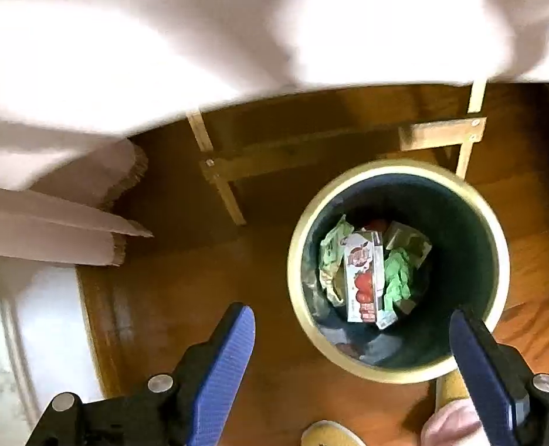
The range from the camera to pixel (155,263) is 26.0 inches.
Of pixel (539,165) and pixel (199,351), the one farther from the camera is pixel (539,165).
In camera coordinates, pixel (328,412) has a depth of 22.2 inches.
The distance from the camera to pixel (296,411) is 22.6 inches.
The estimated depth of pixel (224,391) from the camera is 3.6 inches.
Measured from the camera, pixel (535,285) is 20.5 inches away.
